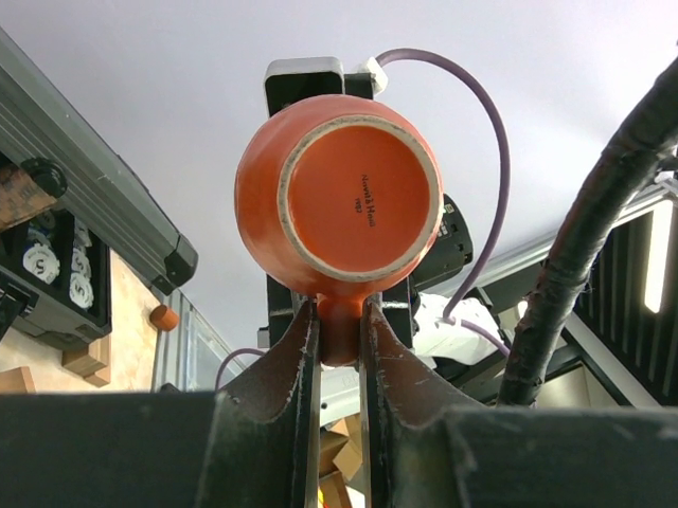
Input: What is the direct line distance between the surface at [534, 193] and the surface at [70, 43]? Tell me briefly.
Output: About 0.76 m apart.
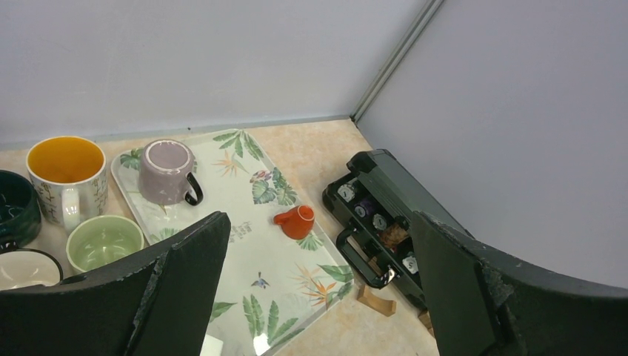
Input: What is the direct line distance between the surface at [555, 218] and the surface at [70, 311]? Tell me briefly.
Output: About 0.87 m apart.
